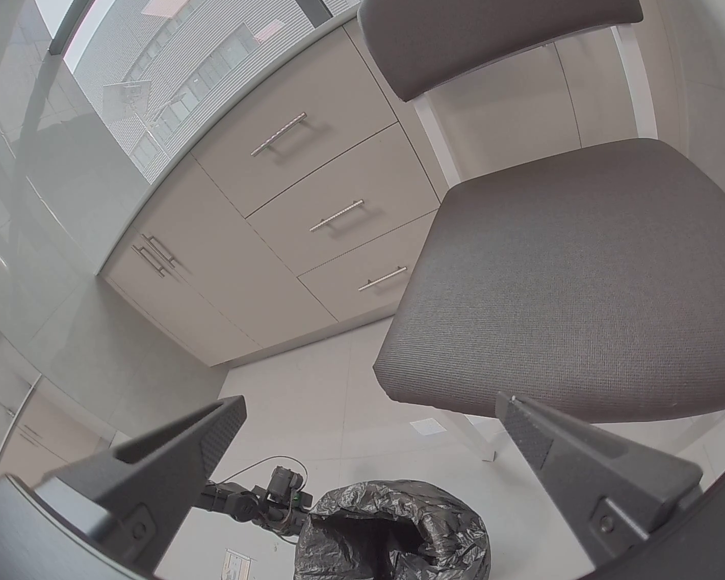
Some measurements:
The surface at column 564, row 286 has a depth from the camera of 18 centimeters.
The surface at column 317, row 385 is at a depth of 90 centimeters.
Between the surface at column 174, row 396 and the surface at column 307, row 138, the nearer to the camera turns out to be the surface at column 307, row 138.
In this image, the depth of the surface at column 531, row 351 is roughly 16 centimeters.
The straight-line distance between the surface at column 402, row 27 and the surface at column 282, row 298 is 76 centimeters.
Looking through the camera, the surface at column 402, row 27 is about 27 centimeters away.
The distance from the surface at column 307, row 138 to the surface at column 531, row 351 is 55 centimeters.
